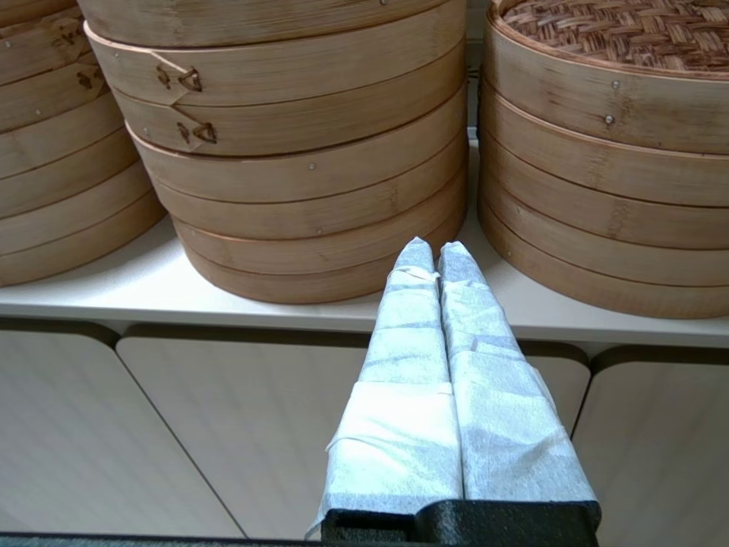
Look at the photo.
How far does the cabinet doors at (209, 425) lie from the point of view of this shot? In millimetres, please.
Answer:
About 562 mm.
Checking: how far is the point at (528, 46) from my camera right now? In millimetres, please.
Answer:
It's 294 mm away.
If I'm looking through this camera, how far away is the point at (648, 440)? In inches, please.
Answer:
I'd say 17.0 in.
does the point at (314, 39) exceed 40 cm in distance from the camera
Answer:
No.
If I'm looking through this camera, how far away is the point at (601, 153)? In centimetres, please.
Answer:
Around 28.9 cm.
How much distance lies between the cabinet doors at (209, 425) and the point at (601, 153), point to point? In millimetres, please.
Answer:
Close to 483 mm.
